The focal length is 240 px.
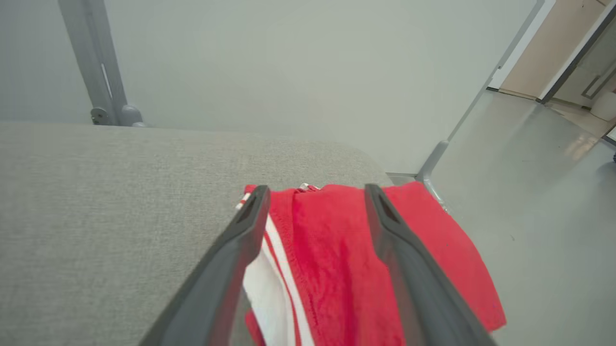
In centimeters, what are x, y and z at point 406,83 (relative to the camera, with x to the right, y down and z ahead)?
(28.7, -25.3, 68.5)

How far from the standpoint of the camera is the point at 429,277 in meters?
0.07

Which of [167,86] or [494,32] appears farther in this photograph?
[494,32]

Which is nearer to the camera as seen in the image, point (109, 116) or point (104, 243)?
point (104, 243)

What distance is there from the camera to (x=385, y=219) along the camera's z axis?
0.284 feet

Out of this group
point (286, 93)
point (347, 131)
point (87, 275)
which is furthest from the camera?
point (347, 131)

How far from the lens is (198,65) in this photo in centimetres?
53.8

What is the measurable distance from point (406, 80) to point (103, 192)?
2.359ft

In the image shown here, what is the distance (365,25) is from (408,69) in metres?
0.19

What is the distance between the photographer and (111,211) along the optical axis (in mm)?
203

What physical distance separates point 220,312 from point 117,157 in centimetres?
27.7

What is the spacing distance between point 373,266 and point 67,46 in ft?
2.24

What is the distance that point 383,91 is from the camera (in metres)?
0.69

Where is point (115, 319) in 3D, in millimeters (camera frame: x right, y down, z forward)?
(-125, 97, 147)

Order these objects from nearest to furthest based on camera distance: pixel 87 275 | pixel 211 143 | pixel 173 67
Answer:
pixel 87 275, pixel 211 143, pixel 173 67

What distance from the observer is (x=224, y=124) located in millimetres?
647

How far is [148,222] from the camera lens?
204 millimetres

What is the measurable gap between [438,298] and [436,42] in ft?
2.44

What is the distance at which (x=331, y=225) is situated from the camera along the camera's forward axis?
17.0 cm

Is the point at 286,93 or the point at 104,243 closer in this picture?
the point at 104,243

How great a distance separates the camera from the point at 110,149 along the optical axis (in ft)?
0.88

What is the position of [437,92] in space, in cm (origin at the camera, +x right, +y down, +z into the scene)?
(39.9, -24.3, 72.7)

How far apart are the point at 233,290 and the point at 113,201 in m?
0.21
